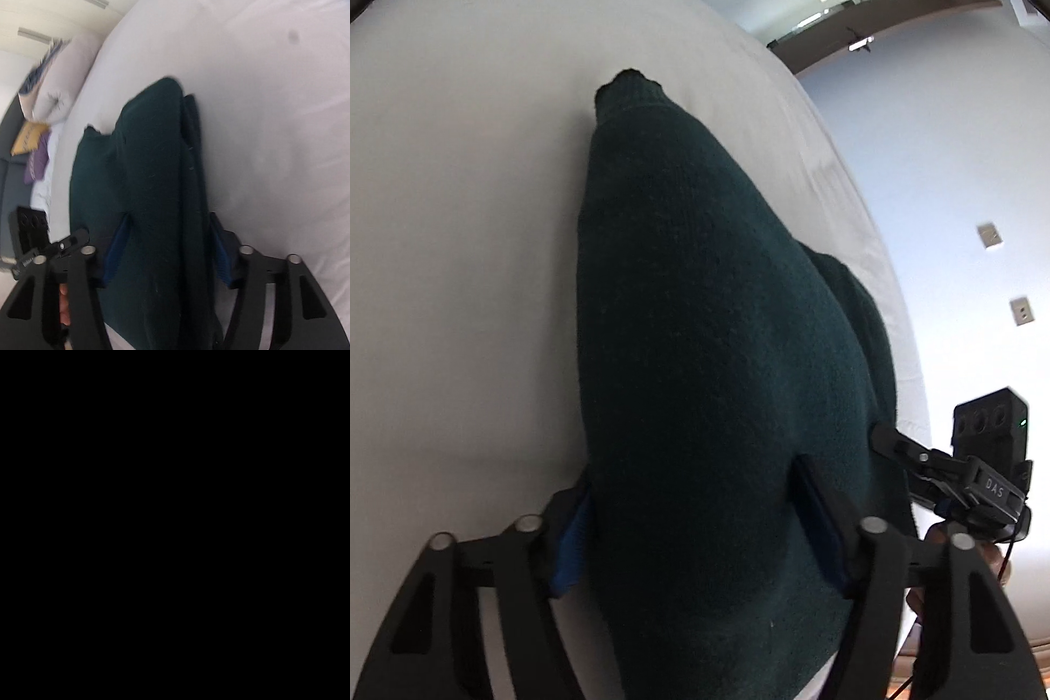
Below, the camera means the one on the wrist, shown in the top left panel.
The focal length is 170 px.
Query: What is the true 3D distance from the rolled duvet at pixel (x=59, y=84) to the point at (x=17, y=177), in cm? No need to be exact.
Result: roughly 105 centimeters
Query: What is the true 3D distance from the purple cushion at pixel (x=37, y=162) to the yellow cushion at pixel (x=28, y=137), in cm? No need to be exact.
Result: roughly 30 centimeters
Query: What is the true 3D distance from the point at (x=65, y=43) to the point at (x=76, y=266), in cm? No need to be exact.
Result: roughly 139 centimeters
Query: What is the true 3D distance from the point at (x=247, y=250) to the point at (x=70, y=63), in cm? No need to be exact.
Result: roughly 124 centimeters
